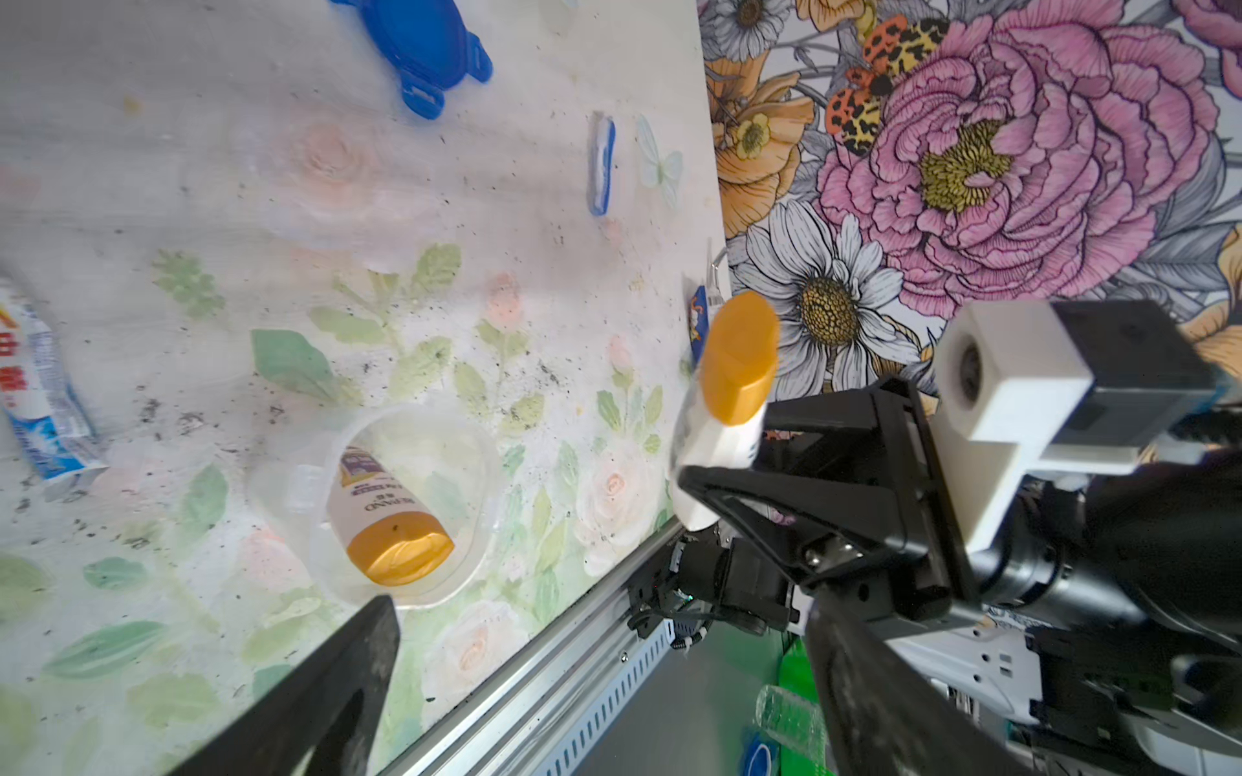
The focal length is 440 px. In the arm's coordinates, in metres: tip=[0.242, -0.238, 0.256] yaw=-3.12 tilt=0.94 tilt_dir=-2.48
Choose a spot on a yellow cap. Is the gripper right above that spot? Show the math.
Yellow cap: at (744, 335)
Going straight down, the gripper lands at: (350, 499)
Offset right in the picture ~ 0.062 m
Offset up in the picture ~ 0.065 m
Picture right, in the arm's axes = (cos(yaw), sin(yaw)) = (cos(-3.12), sin(-3.12)) = (-1.000, -0.022)
Picture up, in the arm's axes = (-sin(yaw), cos(yaw)) = (0.022, -1.000)
Move = offset right * picture right + offset up * picture up = 0.062 * (-1.000, -0.022) + 0.065 * (0.022, -1.000) = (-0.061, -0.066) m
Goal = tip + move = (0.242, -0.238) + (-0.061, -0.066) = (0.181, -0.304) m
Length of the move = sqrt((-0.061)**2 + (-0.066)**2) = 0.090 m
Lined up (within 0.02 m)? 0.090 >= 0.02, so no
